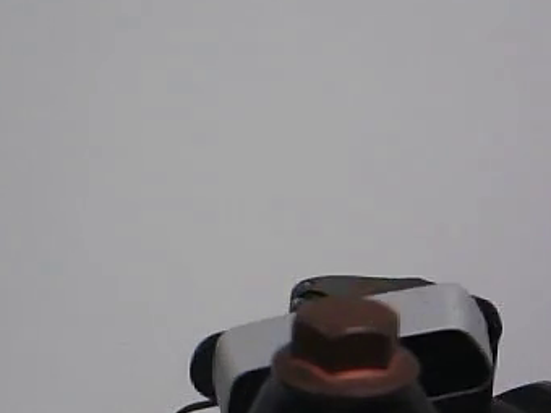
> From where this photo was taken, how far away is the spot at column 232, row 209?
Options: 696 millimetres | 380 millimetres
696 millimetres
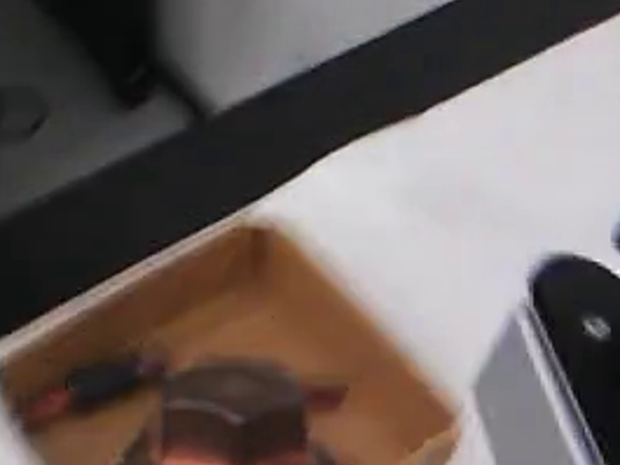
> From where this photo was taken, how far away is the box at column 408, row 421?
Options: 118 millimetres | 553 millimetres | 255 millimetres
553 millimetres
